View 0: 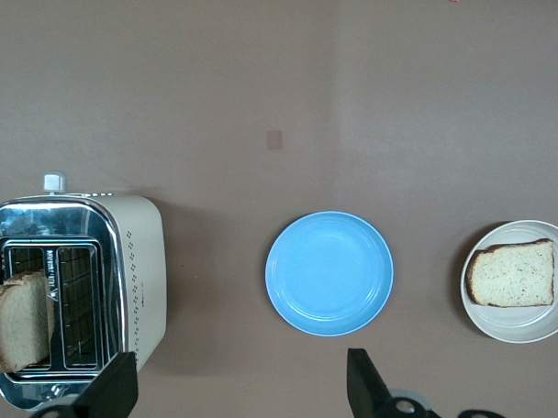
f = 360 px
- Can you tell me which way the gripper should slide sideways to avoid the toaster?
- right
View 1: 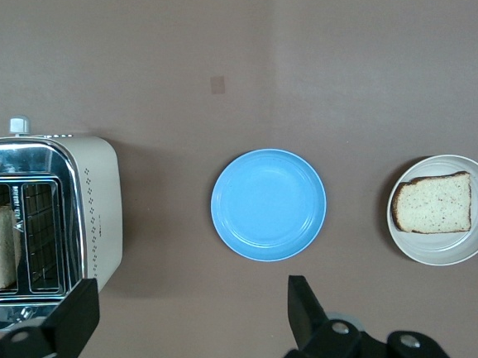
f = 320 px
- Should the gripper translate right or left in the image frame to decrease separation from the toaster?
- left
